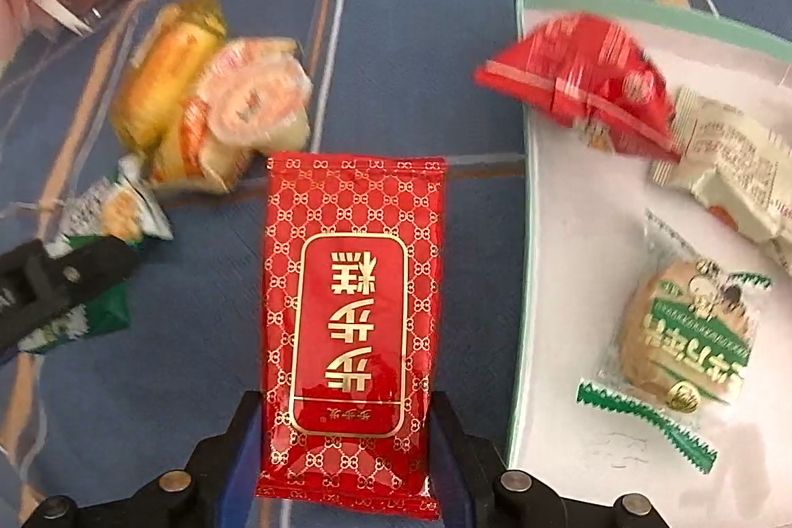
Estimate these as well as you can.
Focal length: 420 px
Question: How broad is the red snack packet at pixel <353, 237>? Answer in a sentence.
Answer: My estimate is 1.9 in.

